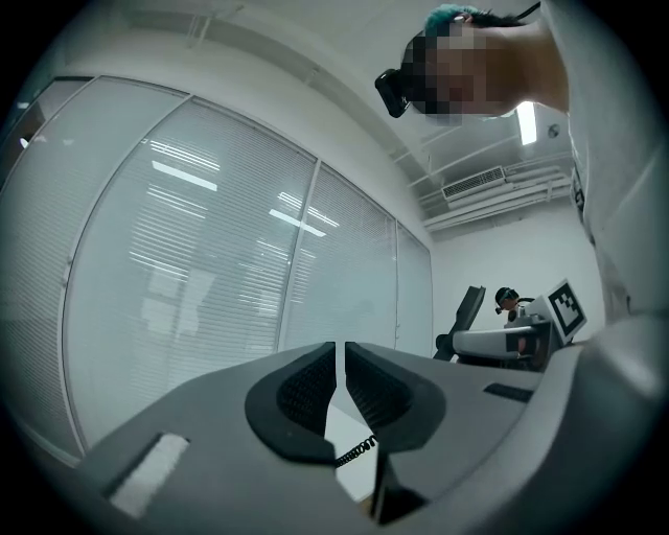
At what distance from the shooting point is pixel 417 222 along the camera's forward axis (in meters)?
2.099

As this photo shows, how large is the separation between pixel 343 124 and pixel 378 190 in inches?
33.91

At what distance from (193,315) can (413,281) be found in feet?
6.317

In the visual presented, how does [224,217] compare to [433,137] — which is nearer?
[224,217]

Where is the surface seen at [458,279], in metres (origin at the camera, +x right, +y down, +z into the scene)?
(1.793, 0.189, 1.967)

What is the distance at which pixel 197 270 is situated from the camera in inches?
21.74

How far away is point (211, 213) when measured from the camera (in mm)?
613

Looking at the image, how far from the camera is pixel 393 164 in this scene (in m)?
1.978

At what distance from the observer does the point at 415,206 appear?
2.182m

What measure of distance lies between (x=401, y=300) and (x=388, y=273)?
13.39 inches

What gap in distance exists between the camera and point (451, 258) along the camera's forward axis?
83.67 inches

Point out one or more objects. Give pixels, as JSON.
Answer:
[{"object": "cord", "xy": [355, 450]}]

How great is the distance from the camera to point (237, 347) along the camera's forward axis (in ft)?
1.995

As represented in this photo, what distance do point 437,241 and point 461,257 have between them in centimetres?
48.0

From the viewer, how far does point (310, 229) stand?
0.964m

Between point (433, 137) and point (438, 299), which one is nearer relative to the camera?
point (433, 137)

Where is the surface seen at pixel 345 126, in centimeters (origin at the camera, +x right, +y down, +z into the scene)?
(10.7, -155.6, 141.2)

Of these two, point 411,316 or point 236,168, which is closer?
point 236,168
